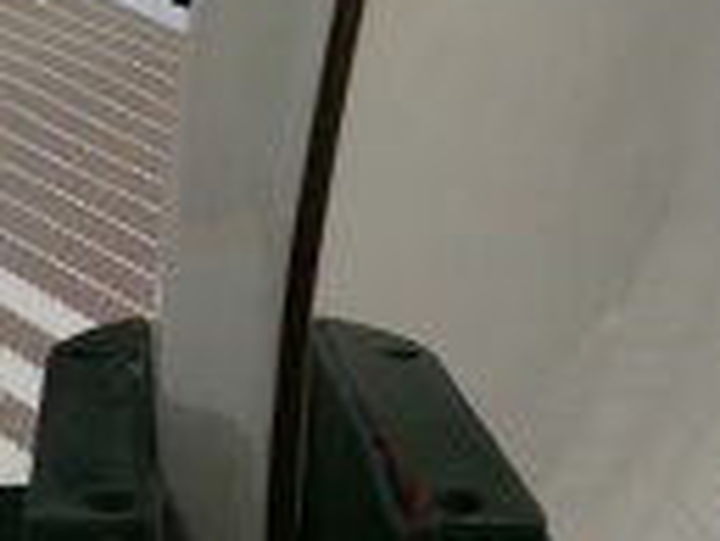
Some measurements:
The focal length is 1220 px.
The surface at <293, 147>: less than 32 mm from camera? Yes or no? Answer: No.
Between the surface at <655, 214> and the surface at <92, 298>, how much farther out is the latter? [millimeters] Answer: 106
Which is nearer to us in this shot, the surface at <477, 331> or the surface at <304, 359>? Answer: surface at <304, 359>
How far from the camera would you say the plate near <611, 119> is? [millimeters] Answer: 183
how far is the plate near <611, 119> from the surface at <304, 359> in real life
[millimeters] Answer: 114
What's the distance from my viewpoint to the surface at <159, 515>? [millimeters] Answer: 77
